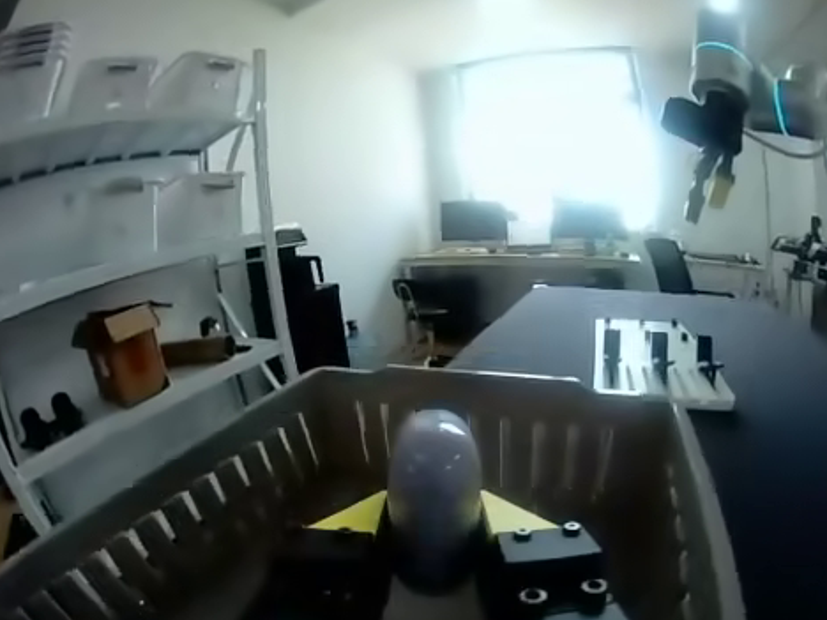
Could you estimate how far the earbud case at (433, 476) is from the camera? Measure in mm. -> About 91 millimetres.
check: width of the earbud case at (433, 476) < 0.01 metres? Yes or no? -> No.
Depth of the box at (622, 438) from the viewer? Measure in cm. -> About 18.5 centimetres.
